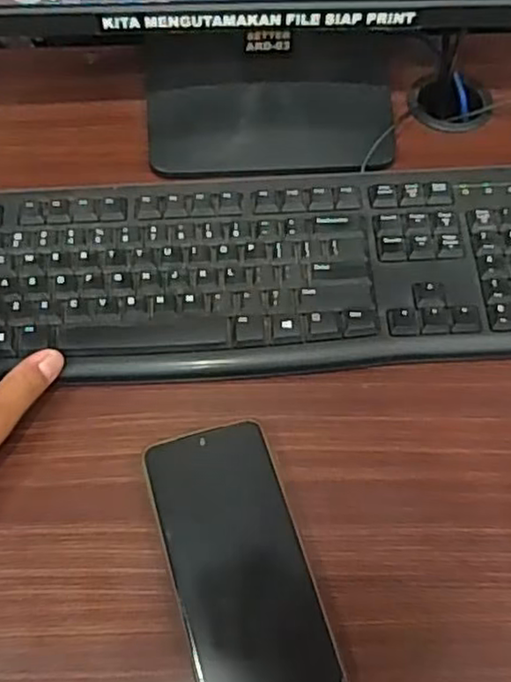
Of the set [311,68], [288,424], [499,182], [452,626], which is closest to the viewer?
[452,626]

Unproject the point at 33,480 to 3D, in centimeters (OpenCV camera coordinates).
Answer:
(-13.6, 8.6, 39.9)

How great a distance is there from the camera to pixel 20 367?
0.403m

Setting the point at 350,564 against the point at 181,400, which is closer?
the point at 350,564

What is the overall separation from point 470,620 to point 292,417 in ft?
0.507

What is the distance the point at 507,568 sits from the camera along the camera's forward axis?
376mm

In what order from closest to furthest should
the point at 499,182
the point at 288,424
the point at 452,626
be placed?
1. the point at 452,626
2. the point at 288,424
3. the point at 499,182

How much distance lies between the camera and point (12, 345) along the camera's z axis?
0.426 meters

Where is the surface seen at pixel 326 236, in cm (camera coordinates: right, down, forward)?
(4.8, -7.0, 47.0)

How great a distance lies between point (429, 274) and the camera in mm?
456

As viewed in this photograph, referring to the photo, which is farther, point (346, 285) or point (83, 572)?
point (346, 285)

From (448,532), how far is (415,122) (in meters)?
0.325

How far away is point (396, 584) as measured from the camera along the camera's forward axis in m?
0.370

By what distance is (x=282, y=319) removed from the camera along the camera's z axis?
1.434ft

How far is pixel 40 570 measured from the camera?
372 mm

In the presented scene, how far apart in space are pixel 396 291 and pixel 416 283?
15mm

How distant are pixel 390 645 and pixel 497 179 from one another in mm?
327

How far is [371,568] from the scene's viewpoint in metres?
0.375

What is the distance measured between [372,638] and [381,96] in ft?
1.304

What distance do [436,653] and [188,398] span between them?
20.7cm

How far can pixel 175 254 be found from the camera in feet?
1.513

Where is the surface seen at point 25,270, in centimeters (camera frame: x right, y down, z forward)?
(-15.5, -4.7, 45.3)

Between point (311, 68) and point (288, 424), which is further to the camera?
point (311, 68)
